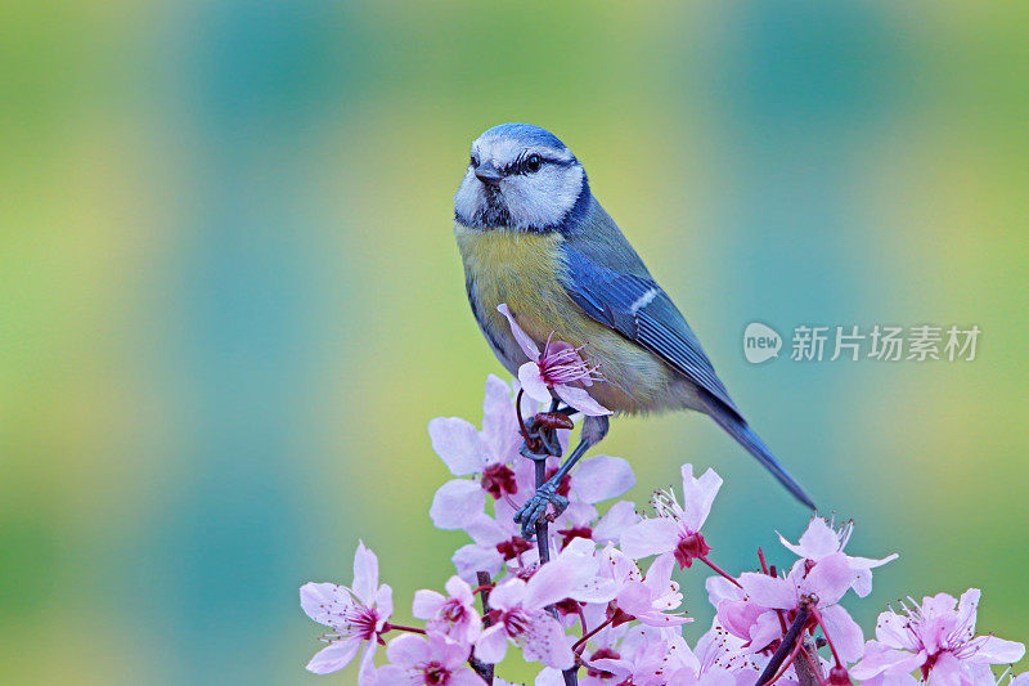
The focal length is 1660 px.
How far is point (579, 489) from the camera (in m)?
0.303
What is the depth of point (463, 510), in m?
0.300
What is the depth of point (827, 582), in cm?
26.0
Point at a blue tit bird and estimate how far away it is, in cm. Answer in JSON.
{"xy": [578, 294], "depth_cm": 36.9}
